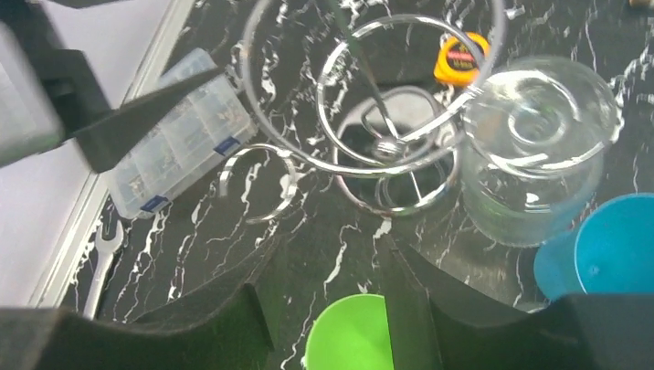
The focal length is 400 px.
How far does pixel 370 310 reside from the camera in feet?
0.920

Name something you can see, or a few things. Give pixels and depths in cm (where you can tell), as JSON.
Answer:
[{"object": "green glass", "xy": [362, 353]}, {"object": "wrench", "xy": [106, 252], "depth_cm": 53.1}]

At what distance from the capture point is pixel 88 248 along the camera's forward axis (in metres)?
0.547

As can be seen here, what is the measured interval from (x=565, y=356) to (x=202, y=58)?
540 millimetres

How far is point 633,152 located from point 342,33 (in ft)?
1.128

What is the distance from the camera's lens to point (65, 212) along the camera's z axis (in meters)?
0.611

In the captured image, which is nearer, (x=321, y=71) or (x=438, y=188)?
(x=438, y=188)

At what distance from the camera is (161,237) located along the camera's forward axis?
51.7cm

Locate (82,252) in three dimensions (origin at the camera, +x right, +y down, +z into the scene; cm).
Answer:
(-33.6, 9.3, 55.0)

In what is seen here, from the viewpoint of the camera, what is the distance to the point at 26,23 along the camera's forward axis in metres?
0.189

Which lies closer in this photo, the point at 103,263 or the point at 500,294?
the point at 500,294

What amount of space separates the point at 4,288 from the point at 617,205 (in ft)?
2.431

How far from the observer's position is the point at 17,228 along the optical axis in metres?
0.570

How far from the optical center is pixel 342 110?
48.0cm

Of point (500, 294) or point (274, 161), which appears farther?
point (274, 161)

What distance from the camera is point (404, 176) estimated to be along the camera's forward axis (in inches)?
16.68

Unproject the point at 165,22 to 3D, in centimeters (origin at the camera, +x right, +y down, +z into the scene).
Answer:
(-26.1, -26.4, 65.2)

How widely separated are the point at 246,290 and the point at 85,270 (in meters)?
0.550
